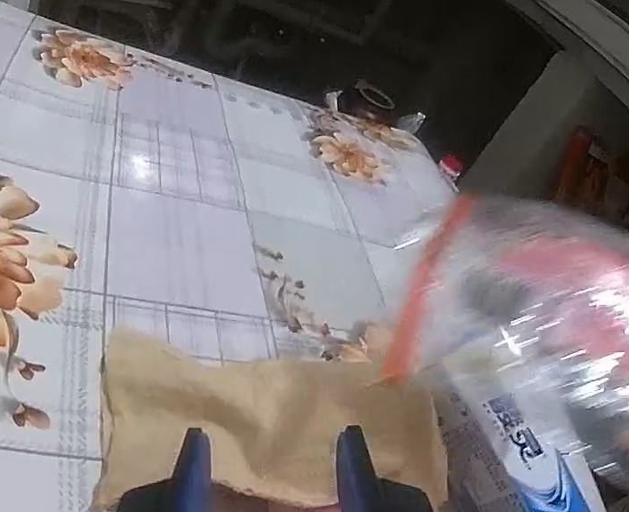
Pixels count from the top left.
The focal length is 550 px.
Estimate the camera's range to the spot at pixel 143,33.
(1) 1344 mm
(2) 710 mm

(1) 1344 mm

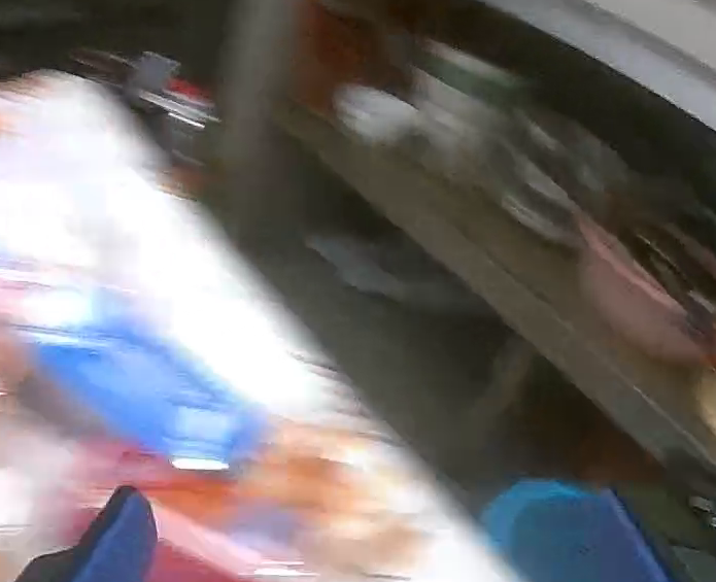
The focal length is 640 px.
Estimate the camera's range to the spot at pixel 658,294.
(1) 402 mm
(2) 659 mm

(2) 659 mm

